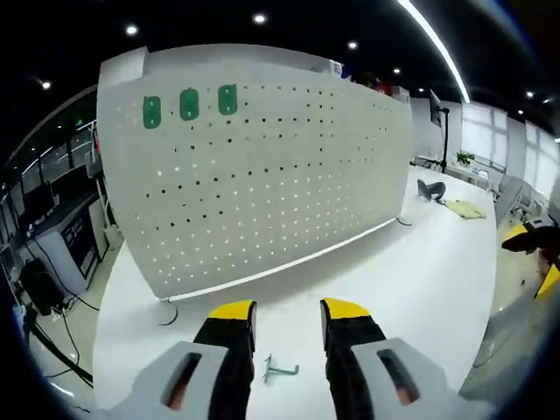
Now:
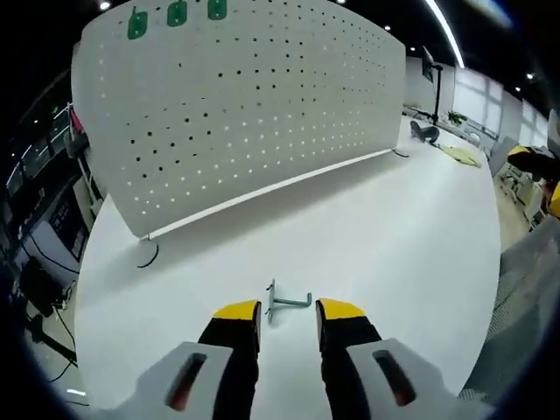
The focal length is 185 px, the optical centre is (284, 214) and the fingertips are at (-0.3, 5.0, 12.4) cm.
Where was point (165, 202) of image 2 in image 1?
[182, 268]
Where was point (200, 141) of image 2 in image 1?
[213, 220]
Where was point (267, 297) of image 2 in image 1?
[266, 364]
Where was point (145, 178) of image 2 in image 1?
[163, 244]
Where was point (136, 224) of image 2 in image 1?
[156, 286]
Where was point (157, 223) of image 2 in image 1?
[177, 289]
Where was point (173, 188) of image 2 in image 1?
[189, 256]
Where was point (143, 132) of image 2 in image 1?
[161, 206]
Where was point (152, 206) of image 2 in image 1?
[171, 271]
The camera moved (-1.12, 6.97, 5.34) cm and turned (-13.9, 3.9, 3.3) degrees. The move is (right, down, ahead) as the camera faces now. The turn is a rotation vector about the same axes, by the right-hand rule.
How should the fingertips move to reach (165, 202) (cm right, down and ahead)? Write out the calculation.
Same point in image 1: (182, 268)
Lens distortion: too large to triangulate
Depth ≈ 22.9 cm
Right of the camera ≈ -17.3 cm
Down from the camera ≈ -1.8 cm
From the fingertips = (right, down, depth) − fingertips = (-17.3, -1.8, 22.9) − (-0.3, 5.0, 12.4) = (-17.0, -6.8, 10.5) cm
Would the fingertips close on that exact spot? no
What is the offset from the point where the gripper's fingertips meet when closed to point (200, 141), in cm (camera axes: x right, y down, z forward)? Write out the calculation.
Same point in image 1: (213, 220)
Lens distortion: too large to triangulate
Depth ≈ 21.4 cm
Right of the camera ≈ -11.2 cm
Down from the camera ≈ -9.7 cm
From the fingertips = (right, down, depth) − fingertips = (-11.2, -9.7, 21.4) − (-0.3, 5.0, 12.4) = (-10.9, -14.7, 9.0) cm
Would the fingertips close on that exact spot? no
